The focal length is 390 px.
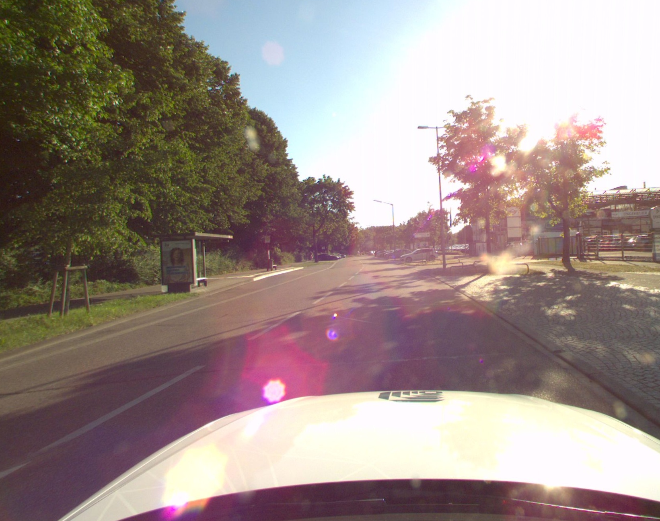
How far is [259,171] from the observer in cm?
3730

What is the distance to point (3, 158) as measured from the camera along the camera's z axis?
16163mm

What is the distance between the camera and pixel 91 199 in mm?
10727

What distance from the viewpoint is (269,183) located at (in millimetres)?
42920

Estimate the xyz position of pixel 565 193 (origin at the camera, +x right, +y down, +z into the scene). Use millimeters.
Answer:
(12929, -3580, 19240)

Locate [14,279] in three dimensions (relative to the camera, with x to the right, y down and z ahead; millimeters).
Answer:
(-11059, 618, 16687)

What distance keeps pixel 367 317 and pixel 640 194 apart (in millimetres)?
65038

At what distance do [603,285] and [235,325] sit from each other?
10333 millimetres

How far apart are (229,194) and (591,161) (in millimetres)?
23532

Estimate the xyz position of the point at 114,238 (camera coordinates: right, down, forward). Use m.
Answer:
(-5.74, -0.65, 12.12)

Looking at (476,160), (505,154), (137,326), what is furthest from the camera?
(476,160)

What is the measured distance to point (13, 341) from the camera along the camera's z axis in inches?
338

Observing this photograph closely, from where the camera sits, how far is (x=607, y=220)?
52.7m

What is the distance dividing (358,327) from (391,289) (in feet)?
24.0

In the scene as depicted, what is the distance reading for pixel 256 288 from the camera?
65.2 feet

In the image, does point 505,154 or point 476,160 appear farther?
point 476,160

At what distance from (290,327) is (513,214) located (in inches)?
1514

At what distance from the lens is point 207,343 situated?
24.4ft

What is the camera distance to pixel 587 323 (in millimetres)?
6204

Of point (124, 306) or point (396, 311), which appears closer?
point (396, 311)

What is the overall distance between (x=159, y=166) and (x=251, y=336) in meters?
6.67

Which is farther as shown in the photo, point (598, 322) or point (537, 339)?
point (598, 322)

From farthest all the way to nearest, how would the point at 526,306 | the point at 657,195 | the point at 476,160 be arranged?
the point at 657,195 > the point at 476,160 > the point at 526,306
